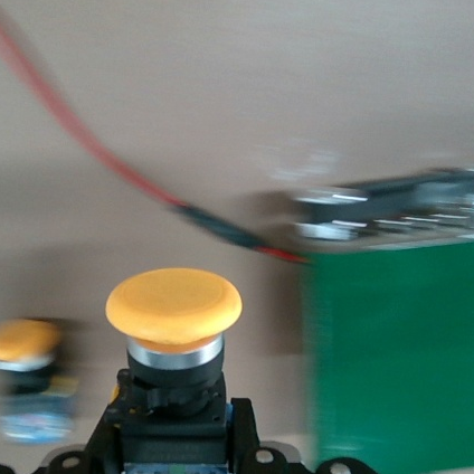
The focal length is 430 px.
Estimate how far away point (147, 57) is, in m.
0.237
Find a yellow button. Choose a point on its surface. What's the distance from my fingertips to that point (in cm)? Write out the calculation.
Where the fingertips would meet: pixel (179, 423), depth ≈ 16.4 cm
Yellow button: pixel (170, 307), depth ≈ 11.7 cm
Forward = object depth - fingertip depth = 11.7 - 16.4 = -4.7 cm
Right of the fingertips ≈ 0.1 cm
Down from the fingertips ≈ -4.9 cm
Straight-line distance = √(forward² + right² + down²) = √((-4.7)² + 0.1² + (-4.9)²) = 6.8 cm
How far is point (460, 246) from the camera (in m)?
0.212
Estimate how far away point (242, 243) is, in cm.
27.6
